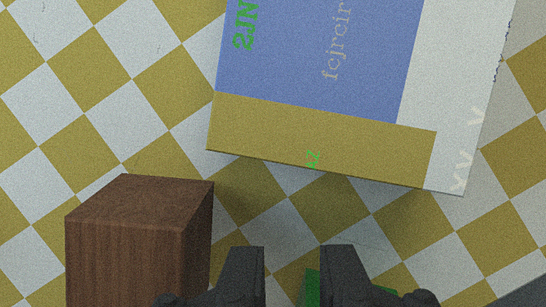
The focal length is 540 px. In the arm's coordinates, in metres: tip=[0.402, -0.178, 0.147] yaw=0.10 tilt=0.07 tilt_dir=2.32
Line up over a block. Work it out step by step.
Block: pixel (134, 256)
Spot straight below the gripper: (297, 189)
Gap right in the picture: about -0.058 m
Gap up in the picture: about -0.005 m
Picture right, in the arm's axes = (cos(yaw), sin(yaw)) = (cos(0.10), sin(0.10)) = (0.995, 0.100)
Picture up, in the arm's axes = (-sin(yaw), cos(yaw)) = (-0.100, 0.995)
Move = gap right * picture right + gap up * picture up = -0.058 * (0.995, 0.100) + (-0.005) * (-0.100, 0.995) = (-0.057, -0.011) m
Goal = tip + move = (0.402, -0.178) + (-0.057, -0.011) = (0.345, -0.189) m
Length of the move = sqrt((-0.057)^2 + (-0.011)^2) = 0.058 m
Lined up to begin with (within 0.02 m)? 0.058 >= 0.02, so no
